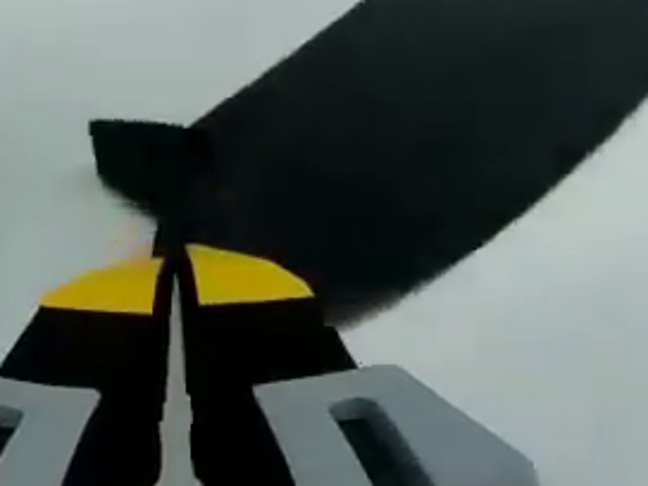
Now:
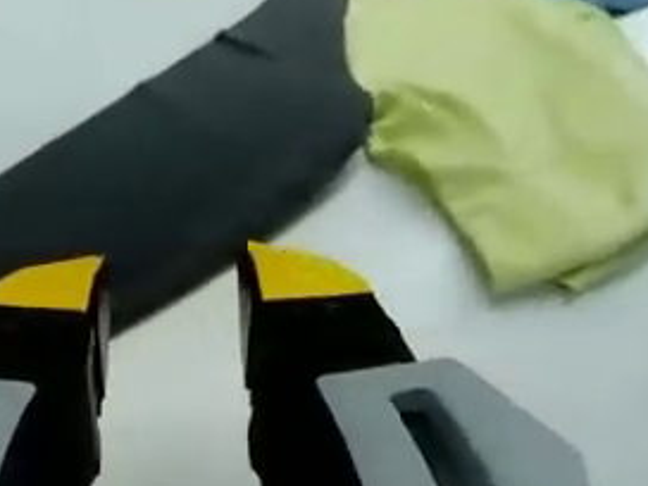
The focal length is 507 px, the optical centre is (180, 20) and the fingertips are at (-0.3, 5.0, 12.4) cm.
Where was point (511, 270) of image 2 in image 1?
out of view
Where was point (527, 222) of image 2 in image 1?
out of view
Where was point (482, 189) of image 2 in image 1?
out of view
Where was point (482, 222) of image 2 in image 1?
out of view
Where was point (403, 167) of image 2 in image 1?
out of view
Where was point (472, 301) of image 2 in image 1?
out of view
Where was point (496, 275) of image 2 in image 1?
out of view
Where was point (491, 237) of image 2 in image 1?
out of view
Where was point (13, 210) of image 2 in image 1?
[397, 43]
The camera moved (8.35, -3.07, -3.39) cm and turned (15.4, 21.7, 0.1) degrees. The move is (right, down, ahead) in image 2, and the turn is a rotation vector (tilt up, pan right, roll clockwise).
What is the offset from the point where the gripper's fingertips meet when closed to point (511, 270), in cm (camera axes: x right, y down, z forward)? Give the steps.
Match in image 1: out of view, so can't triangulate
Depth: about 16.0 cm
Right of the camera: about 13.9 cm
Down from the camera: about 10.5 cm
Offset = (right, down, depth) - fingertips = (13.9, 10.5, 16.0) - (-0.3, 5.0, 12.4) = (14.2, 5.5, 3.6) cm
If I closed now, would that point be between the fingertips? no
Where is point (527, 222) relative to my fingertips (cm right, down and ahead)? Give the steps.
Match in image 1: out of view, so can't triangulate
Depth: about 17.4 cm
Right of the camera: about 15.6 cm
Down from the camera: about 9.1 cm
Offset = (right, down, depth) - fingertips = (15.6, 9.1, 17.4) - (-0.3, 5.0, 12.4) = (15.9, 4.1, 5.0) cm
If I closed now, would that point be between the fingertips? no
